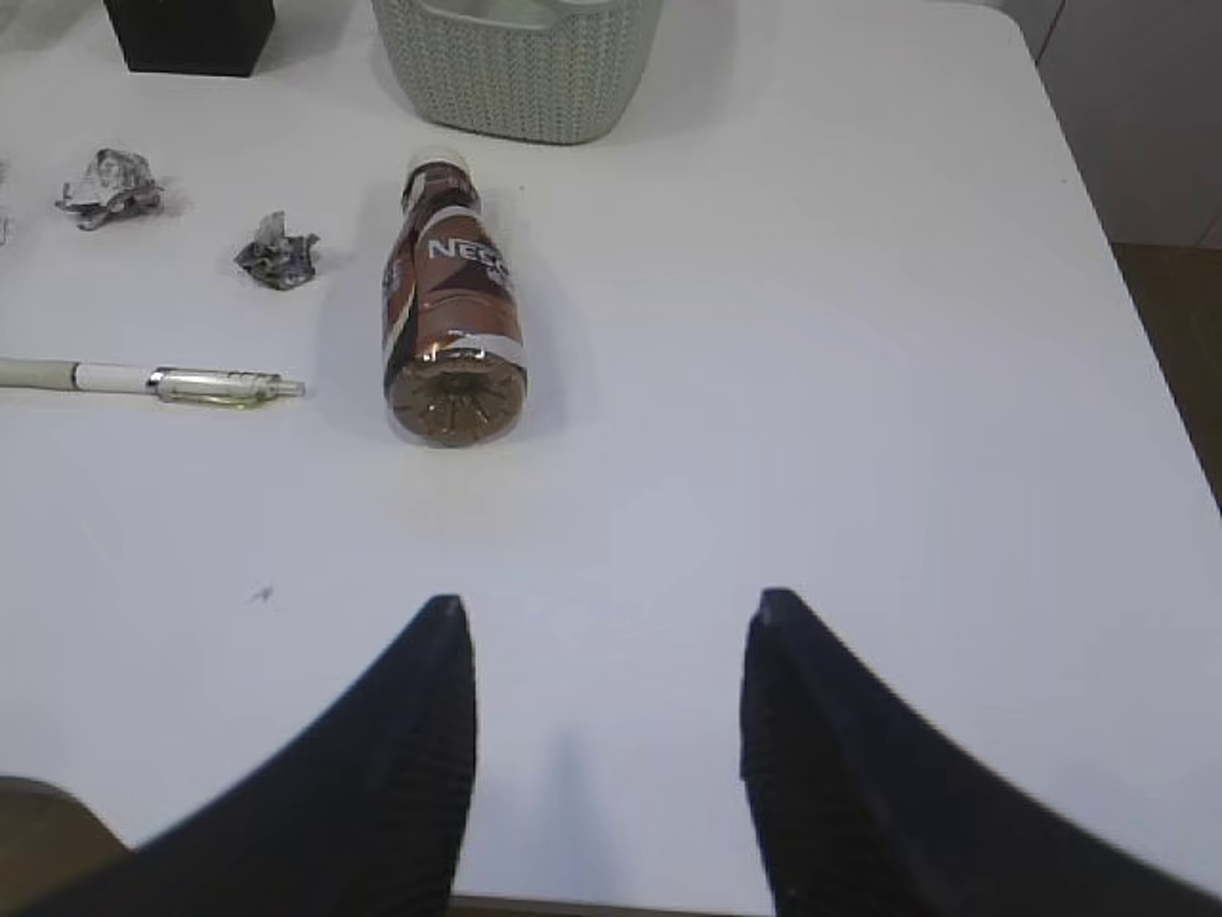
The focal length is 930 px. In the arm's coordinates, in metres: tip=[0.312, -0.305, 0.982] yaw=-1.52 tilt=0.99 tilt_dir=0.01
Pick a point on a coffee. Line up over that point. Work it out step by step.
Coffee: at (449, 306)
Spot straight below the gripper: (558, 857)
Error right in the image ~ -0.048 m
Error up in the image ~ 0.197 m
Image right, in the arm's axes = (cos(yaw), sin(yaw)) = (cos(-1.52), sin(-1.52)) = (0.051, -0.999)
Image up, in the arm's axes = (-sin(yaw), cos(yaw)) = (0.999, 0.051)
Move = error right * image right + error up * image up = -0.048 * (0.051, -0.999) + 0.197 * (0.999, 0.051) = (0.194, 0.058) m
Goal = tip + move = (0.312, -0.305) + (0.194, 0.058) = (0.506, -0.247) m
Distance to move = sqrt(0.194**2 + 0.058**2) = 0.202 m
Lined up before the move (within 0.02 m)? 0.202 >= 0.02, so no
